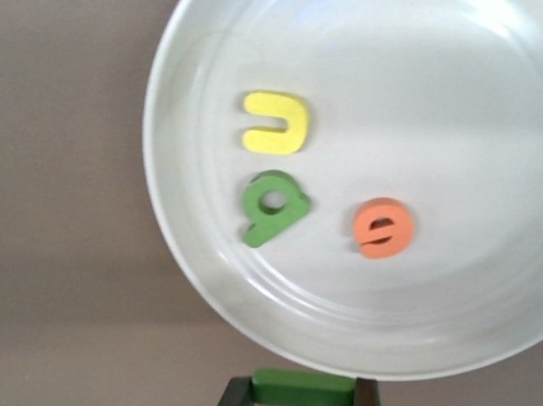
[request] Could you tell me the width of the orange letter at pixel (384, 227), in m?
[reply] 0.025 metres
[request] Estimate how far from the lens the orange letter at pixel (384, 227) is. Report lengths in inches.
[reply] 8.2 inches
